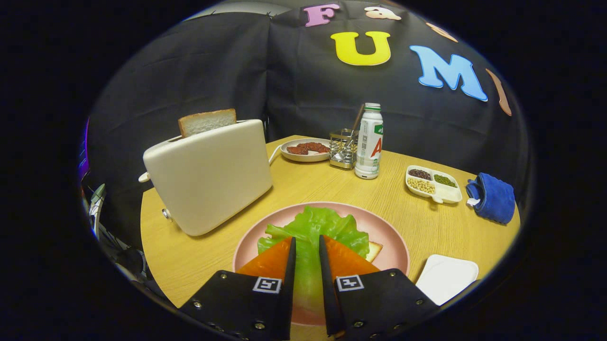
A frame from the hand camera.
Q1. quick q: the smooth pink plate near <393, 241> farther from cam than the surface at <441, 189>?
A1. no

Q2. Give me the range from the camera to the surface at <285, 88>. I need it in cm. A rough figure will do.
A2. about 76 centimetres

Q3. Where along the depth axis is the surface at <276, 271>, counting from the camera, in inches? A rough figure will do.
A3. about 3 inches

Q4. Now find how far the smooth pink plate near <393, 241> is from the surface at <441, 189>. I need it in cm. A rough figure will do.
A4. about 23 centimetres

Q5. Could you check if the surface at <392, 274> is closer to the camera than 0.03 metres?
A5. no

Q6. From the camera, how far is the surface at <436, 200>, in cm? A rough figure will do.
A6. about 23 centimetres

